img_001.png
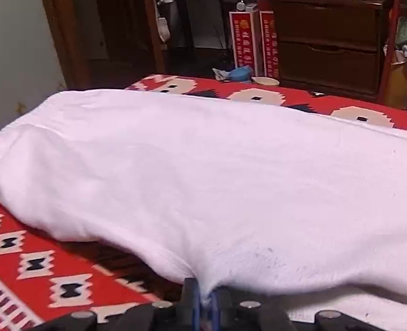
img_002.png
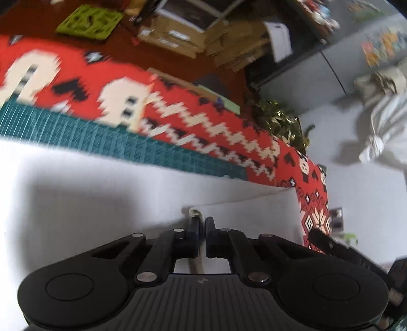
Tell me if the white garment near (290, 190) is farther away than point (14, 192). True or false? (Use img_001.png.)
False.

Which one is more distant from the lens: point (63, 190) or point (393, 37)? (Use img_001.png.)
Point (393, 37).

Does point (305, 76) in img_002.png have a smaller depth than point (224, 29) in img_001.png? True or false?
True.

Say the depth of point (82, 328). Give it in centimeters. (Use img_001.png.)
7.6 centimeters.

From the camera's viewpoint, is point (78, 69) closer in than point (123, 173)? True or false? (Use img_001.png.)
False.

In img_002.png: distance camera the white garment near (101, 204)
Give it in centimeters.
13.1 centimeters.

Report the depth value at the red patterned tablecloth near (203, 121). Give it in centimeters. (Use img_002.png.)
23.3 centimeters.

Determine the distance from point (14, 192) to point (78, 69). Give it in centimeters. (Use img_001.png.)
131.0 centimeters.

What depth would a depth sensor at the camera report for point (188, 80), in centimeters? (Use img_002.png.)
93.6 centimeters.

